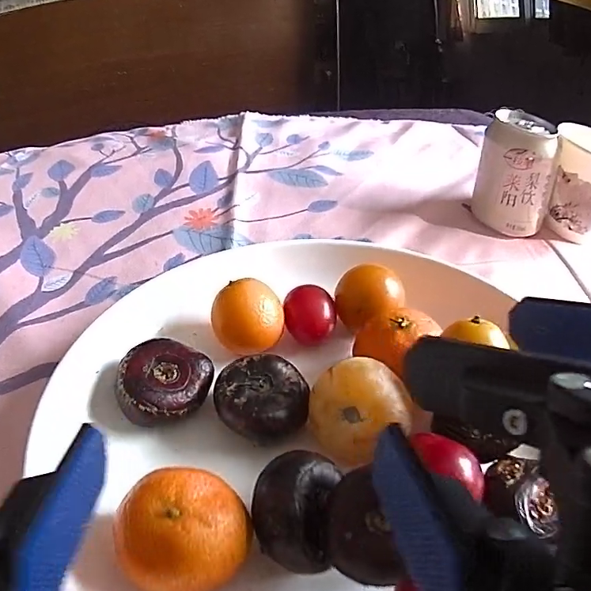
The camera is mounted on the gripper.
Query: Test: the dark brown fruit at 164,376 width greater than 2 cm? Format: JSON
Result: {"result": true}
Query: Please identify which of the dark brown fruit at 164,376 and the orange at 182,527 is nearest the camera. Format: JSON
Result: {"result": "orange"}
Query: What distance is there between the orange at 182,527 and the dark brown fruit at 164,376 (cm)? Format: JSON
Result: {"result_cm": 8.3}
